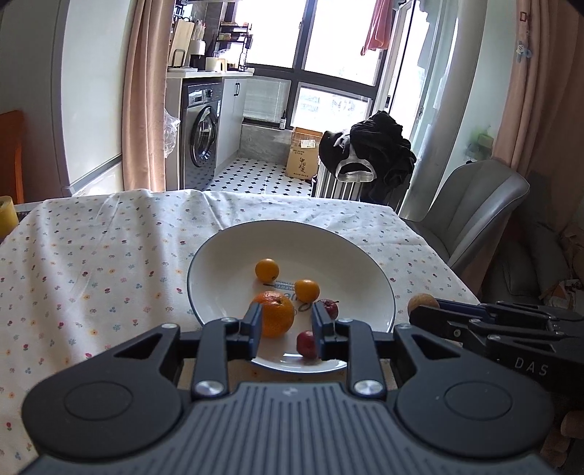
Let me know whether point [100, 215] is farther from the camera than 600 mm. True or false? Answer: false
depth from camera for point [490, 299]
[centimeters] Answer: about 103.8 cm
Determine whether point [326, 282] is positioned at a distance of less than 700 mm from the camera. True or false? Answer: true
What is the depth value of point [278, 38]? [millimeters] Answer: about 2125 mm
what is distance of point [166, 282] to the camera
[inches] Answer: about 10.3 in
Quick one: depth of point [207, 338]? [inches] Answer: about 3.4 in
